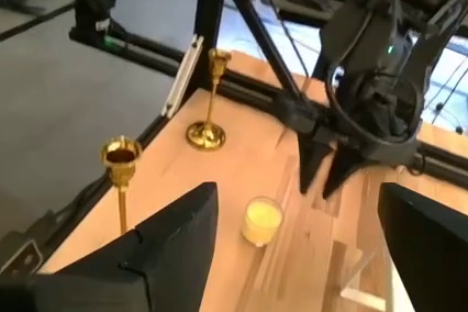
Not the length, the width: how wide is the yellow candle jar seen at (263, 211)?
A: 10cm B: 5cm C: 21cm
B
please estimate depth for the yellow candle jar seen at (263, 211)
A: 98cm B: 11cm C: 47cm D: 23cm
C
How far apart, point to point, are the yellow candle jar seen at (263, 211) and the brass candlestick seen at (122, 151)?
A: 23cm B: 11cm
A
